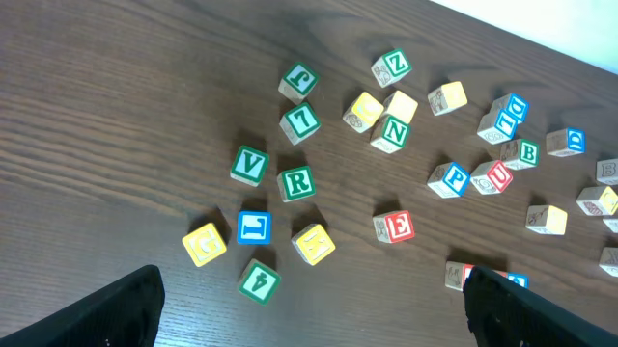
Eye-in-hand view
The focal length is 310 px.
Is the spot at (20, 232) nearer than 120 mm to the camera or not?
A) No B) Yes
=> A
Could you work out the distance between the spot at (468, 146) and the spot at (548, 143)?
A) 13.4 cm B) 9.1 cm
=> A
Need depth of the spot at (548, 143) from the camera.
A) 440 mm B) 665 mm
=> A
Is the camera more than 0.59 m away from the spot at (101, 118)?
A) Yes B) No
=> B
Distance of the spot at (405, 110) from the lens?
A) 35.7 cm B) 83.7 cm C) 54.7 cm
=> A
